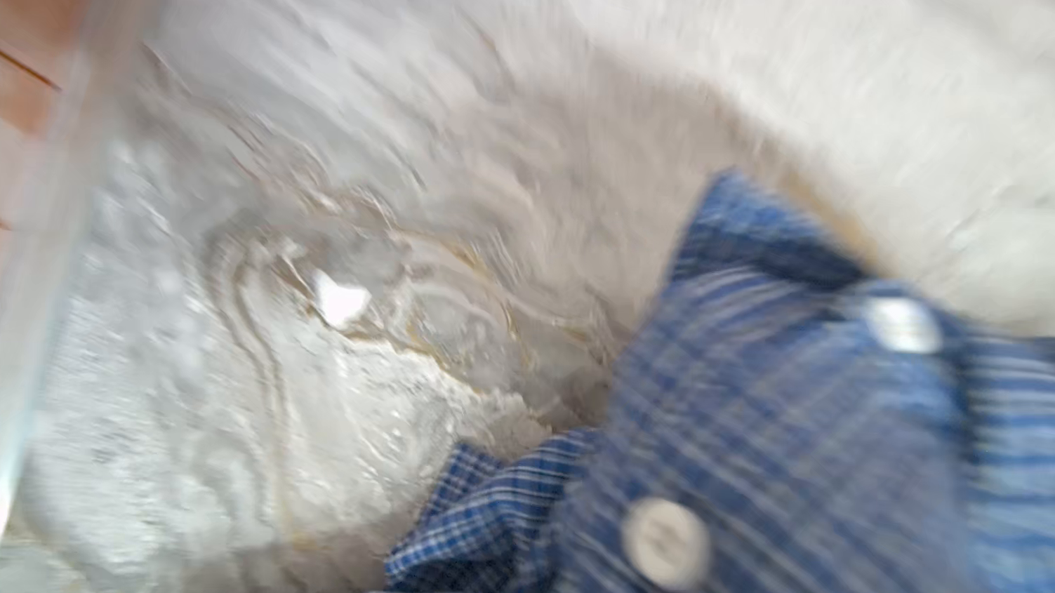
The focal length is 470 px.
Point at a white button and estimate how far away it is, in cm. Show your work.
Pixel: (903, 323)
Edge pixels: (869, 325), (938, 325)
Size in pixels = 938 − 869 = 69 px
Actual size ≈ 1.4 cm
Distance from the camera = focal length × actual size / size in pixels = 470 × 1.4 / 69 = 9.5 cm
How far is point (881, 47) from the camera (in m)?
0.193
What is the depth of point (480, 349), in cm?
18.7
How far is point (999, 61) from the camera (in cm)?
19.4
